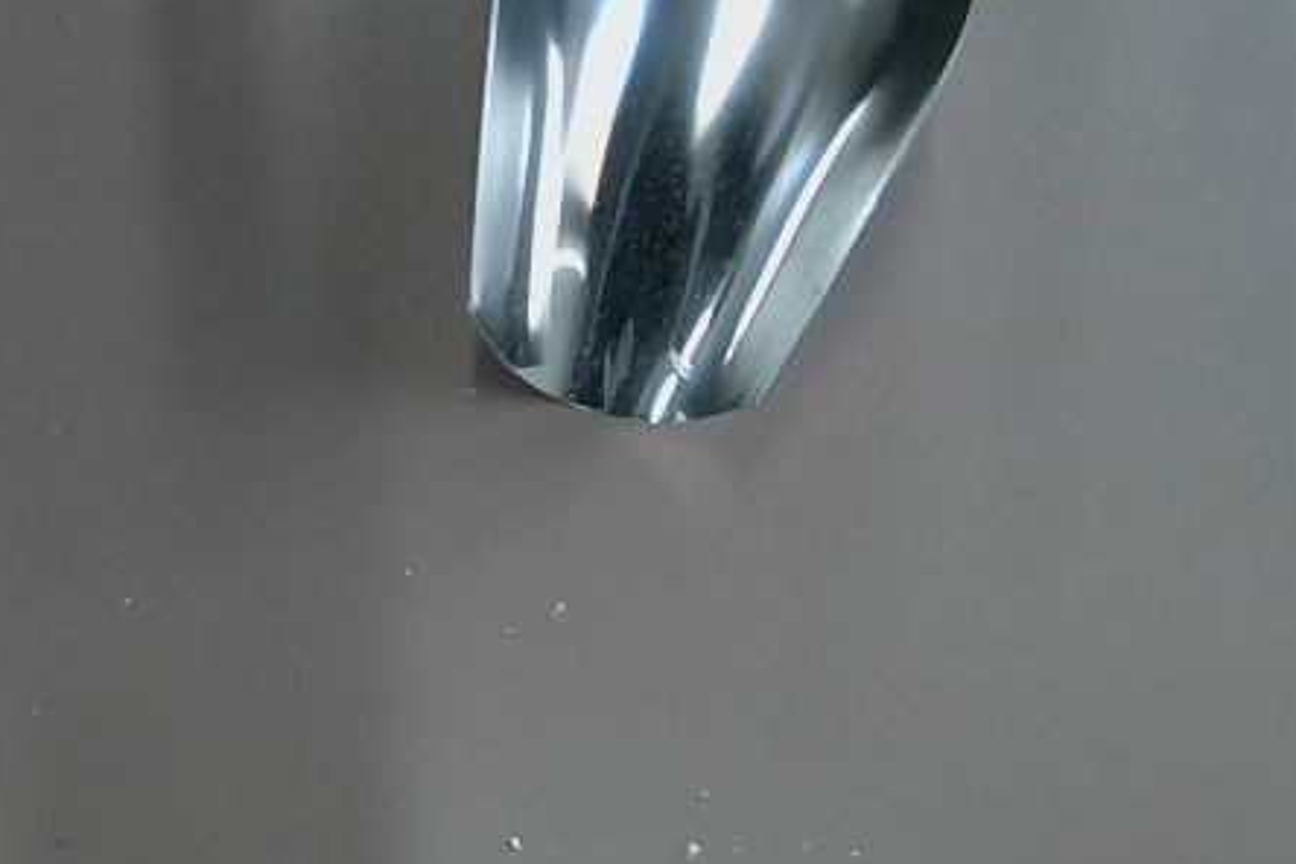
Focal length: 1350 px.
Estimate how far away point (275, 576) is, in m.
0.32
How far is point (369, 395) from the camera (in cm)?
31.5
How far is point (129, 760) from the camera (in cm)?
31.6
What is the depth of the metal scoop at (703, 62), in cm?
28.3
